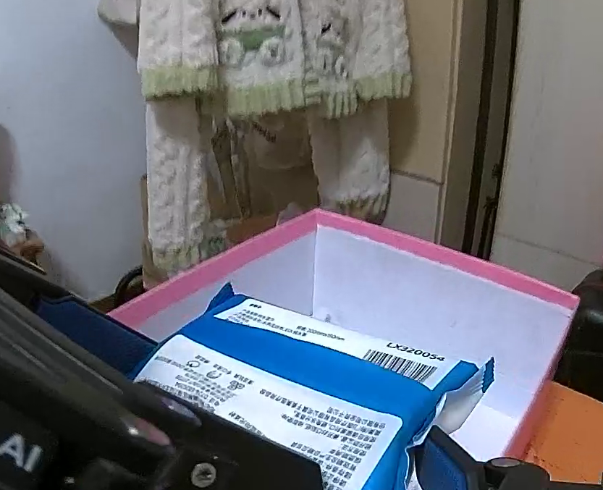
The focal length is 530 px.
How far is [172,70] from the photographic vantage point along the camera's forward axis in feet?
2.659

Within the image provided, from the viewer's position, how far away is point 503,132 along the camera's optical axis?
3.305ft

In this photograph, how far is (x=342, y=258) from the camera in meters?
0.408

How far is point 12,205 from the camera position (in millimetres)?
1149

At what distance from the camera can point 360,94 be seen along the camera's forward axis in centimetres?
105.5

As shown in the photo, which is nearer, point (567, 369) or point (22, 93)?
point (567, 369)

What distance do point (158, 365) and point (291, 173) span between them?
4.143 feet

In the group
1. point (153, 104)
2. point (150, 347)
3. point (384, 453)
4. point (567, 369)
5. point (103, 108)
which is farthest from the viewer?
point (103, 108)

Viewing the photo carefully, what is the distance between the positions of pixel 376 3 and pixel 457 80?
25.3 cm

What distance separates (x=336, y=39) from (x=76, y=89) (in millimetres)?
723

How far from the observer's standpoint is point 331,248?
1.349 ft

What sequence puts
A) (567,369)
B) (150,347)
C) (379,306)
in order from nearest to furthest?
(150,347) < (379,306) < (567,369)

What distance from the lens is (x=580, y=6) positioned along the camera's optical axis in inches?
31.23

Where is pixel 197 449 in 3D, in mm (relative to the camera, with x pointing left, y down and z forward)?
(19, 36, 90)

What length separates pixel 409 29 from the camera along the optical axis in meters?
1.122

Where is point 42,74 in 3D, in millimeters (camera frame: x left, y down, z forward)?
(657, -456, 1226)

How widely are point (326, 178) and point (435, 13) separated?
45.5 cm

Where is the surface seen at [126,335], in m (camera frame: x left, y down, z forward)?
(0.063, 0.031, 0.184)

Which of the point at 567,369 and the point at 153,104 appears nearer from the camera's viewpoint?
the point at 567,369

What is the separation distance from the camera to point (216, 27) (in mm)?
845

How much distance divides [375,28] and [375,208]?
44.8 centimetres

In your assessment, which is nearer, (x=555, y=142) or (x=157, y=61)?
(x=157, y=61)

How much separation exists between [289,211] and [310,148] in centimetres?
20.2
